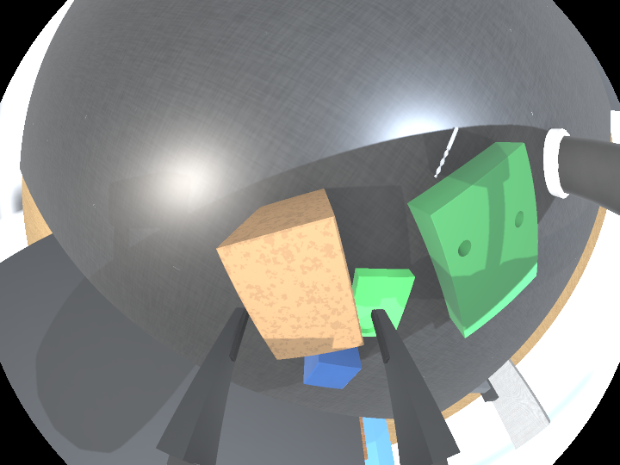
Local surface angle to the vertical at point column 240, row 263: 90°
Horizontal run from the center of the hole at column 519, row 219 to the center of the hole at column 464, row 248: 7 centimeters
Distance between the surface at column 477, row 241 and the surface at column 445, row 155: 7 centimeters
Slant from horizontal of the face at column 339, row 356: 90°
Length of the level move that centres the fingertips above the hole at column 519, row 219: 19 centimeters
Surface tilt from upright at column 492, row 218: 90°
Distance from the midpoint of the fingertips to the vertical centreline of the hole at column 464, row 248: 12 centimeters
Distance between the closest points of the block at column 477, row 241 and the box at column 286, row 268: 6 centimeters
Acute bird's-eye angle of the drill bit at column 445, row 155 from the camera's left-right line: 65°
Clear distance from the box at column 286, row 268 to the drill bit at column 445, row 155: 9 centimeters
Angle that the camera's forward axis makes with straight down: 19°
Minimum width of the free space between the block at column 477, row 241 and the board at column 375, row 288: 2 centimeters
